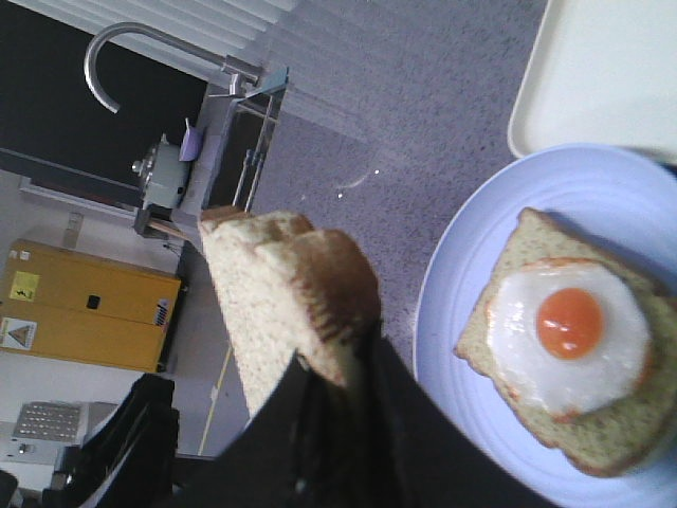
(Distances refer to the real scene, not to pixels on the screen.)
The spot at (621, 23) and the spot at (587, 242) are 15.1 cm apart.
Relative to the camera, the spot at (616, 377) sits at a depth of 24.9 cm.
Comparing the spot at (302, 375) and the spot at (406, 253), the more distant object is the spot at (406, 253).
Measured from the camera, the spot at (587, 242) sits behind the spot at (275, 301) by 18.8 cm.
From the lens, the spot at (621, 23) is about 33.8 cm away.
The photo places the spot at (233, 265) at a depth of 13.8 cm.
